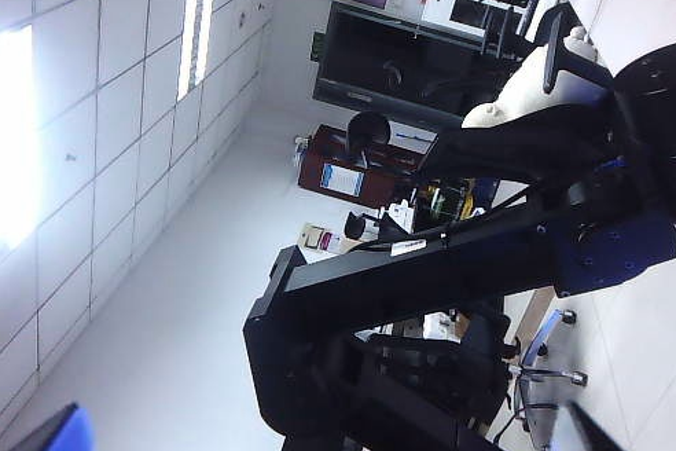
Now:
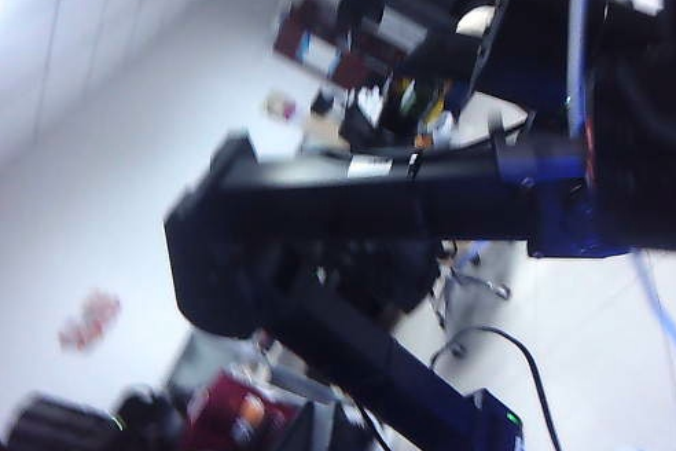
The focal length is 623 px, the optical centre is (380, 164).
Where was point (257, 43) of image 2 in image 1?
[283, 182]
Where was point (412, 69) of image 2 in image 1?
[433, 174]
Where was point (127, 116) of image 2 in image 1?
[172, 278]
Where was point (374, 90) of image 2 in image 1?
[402, 203]
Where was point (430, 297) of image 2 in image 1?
[508, 402]
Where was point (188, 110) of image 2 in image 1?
[230, 260]
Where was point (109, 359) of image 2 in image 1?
out of view
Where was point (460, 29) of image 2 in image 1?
[466, 127]
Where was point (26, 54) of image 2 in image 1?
[72, 240]
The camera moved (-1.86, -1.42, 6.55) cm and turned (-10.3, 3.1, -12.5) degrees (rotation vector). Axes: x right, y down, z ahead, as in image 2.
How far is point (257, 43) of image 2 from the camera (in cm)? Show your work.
Same point in image 1: (283, 182)
Lens distortion: small
Corrected for the turn = (283, 182) rotated by (10.3, -3.1, 12.5) degrees = (257, 44)
Shift in y = 44 - 43 = 1 px, too small to triangulate
Depth by eye ≈ 543.5 cm
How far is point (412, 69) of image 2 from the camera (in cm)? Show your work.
Same point in image 1: (433, 174)
Lens distortion: small
Corrected for the turn = (433, 174) rotated by (10.3, -3.1, 12.5) degrees = (409, 70)
Shift in x = 409 - 412 = -3 px, too small to triangulate
Depth by eye ≈ 188.9 cm
